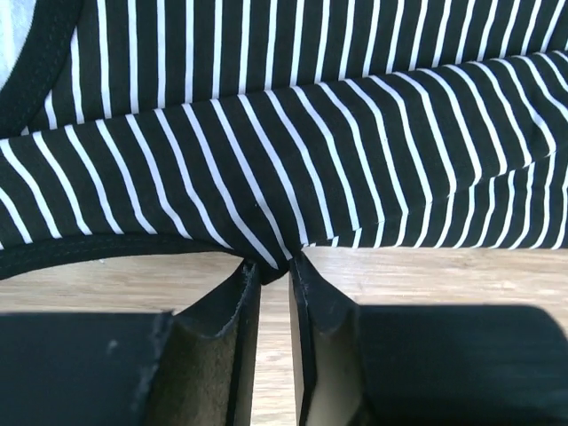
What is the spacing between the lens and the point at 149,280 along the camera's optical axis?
0.149m

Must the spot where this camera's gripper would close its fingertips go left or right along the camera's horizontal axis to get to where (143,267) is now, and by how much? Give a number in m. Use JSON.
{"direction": "left", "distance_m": 0.056}

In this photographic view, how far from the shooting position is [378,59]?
0.138m

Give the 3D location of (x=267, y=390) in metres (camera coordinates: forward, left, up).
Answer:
(0.180, 0.009, -0.091)

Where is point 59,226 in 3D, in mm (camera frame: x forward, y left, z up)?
(127, 83, -4)

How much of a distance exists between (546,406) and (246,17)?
13.3 cm

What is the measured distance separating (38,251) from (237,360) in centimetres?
10.6

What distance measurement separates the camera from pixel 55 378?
0.099 feet

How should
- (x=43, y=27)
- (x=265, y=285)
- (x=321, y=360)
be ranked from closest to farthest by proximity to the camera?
(x=321, y=360), (x=43, y=27), (x=265, y=285)

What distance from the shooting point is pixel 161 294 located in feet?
0.499

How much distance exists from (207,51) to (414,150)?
8.8 centimetres

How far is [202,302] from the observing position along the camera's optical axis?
0.090m

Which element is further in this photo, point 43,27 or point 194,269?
point 194,269

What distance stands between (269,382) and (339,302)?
0.111 metres

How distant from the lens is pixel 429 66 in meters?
0.142

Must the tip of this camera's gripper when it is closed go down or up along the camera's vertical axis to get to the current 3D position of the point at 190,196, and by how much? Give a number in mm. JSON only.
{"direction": "up", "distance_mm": 25}

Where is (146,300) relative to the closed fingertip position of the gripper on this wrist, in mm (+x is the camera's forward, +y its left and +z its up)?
(3, 57, -19)

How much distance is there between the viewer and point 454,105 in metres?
0.136

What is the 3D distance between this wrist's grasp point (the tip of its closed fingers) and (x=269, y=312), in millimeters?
32

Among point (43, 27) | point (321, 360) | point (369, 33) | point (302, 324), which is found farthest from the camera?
point (369, 33)

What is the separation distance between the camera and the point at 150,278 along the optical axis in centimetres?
14.9

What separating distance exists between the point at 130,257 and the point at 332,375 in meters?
0.116

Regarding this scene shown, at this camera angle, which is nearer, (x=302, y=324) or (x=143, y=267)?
(x=302, y=324)

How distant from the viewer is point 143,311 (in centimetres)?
15.3

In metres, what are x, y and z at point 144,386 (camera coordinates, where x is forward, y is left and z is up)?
(0.030, 0.012, -0.015)
